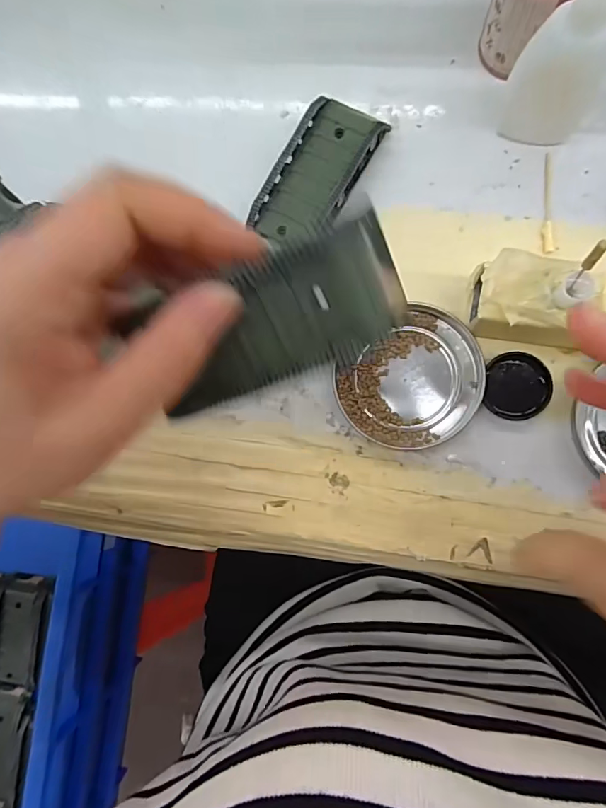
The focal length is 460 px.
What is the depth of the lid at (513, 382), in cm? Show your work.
Endpoints: (484, 387), (553, 387)
Physical size ≈ 3.7 cm
Apparent size = 553 - 484 = 69 px
Distance = focal length × physical size / apparent size = 460 × 3.7 / 69 = 24.7 cm
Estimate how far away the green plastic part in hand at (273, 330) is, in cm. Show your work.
Endpoints: (113, 334), (380, 229)
Physical size ≈ 9.5 cm
Apparent size = √((380 - 113)² + (334 - 229)²) = 287 px
Distance = focal length × physical size / apparent size = 460 × 9.5 / 287 = 15.2 cm
